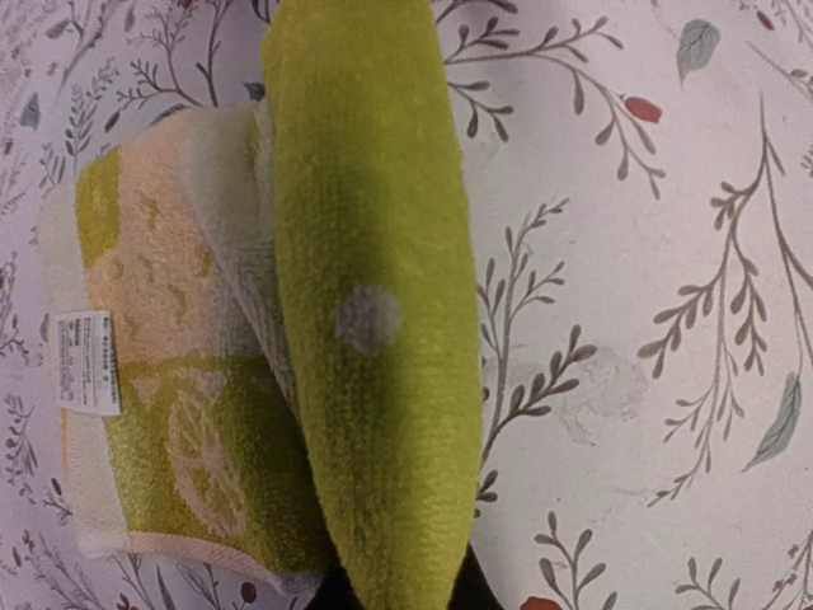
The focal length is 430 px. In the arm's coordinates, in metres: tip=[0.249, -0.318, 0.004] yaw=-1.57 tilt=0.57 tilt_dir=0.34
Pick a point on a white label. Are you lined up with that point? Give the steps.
White label: at (85, 350)
Going straight down, the gripper lands at: (408, 511)
Error right in the image ≈ -0.095 m
Error up in the image ≈ 0.037 m
Image right, in the arm's axes = (cos(yaw), sin(yaw)) = (cos(-1.57), sin(-1.57)) = (0.001, -1.000)
Image up, in the arm's axes = (-sin(yaw), cos(yaw)) = (1.000, 0.001)
Move = error right × image right + error up × image up = -0.095 × (0.001, -1.000) + 0.037 × (1.000, 0.001) = (0.037, 0.095) m
Goal = tip + move = (0.249, -0.318) + (0.037, 0.095) = (0.286, -0.223) m
Length of the move = √(0.037² + 0.095²) = 0.102 m
Lined up (within 0.02 m)? 0.102 ≥ 0.02, so no
